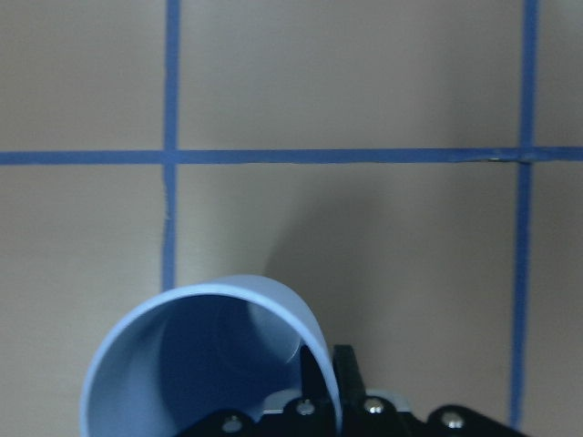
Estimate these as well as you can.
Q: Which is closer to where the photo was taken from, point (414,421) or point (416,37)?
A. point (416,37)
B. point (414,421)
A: B
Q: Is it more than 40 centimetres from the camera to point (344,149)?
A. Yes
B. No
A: B
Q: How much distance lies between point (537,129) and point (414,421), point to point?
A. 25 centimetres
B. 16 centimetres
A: A
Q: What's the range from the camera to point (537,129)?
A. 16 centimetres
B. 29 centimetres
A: B
